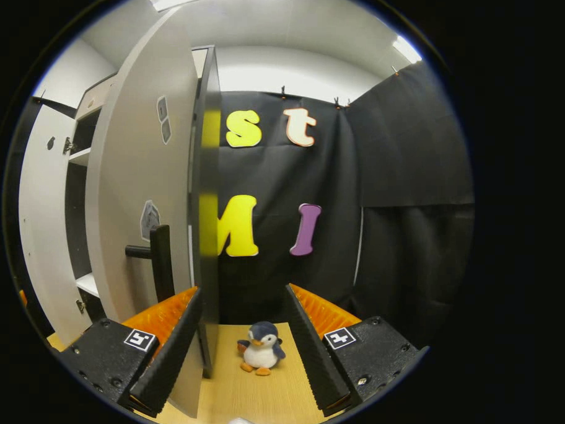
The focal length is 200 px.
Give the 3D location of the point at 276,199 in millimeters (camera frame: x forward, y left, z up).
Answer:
(1009, 26, 69)

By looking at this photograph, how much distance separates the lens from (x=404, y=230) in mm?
858

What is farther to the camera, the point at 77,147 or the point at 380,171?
the point at 380,171

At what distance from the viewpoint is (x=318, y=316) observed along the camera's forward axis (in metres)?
0.102

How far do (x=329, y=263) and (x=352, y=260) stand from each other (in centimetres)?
15.0

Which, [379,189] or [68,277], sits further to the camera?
[379,189]

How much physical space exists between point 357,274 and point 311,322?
3.801 ft

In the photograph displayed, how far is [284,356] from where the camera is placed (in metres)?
0.505

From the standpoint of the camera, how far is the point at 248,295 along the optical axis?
94.0cm

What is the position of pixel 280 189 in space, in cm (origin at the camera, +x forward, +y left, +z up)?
(101.8, 0.4, 12.6)

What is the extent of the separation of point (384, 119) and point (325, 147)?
413mm

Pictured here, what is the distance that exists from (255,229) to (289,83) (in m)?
1.102

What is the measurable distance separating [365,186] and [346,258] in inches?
18.46

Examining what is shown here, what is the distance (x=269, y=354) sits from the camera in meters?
0.493

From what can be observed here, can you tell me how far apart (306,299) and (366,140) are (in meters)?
1.190

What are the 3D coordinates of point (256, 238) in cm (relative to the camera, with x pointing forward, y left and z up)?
(96.8, 12.4, -14.5)

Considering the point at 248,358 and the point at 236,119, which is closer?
the point at 248,358

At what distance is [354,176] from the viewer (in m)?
1.146

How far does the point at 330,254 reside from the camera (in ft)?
3.575

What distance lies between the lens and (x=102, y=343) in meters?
0.040

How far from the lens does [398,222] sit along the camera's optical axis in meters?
0.899
